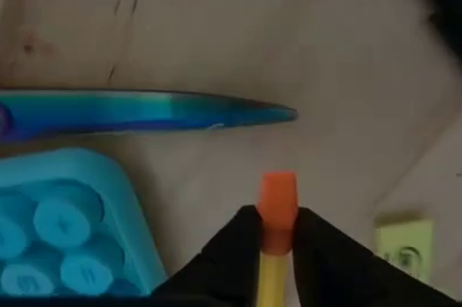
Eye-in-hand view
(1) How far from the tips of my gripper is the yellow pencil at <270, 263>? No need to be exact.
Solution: The yellow pencil at <270, 263> is located 1 centimeter from the end effector's fingertips.
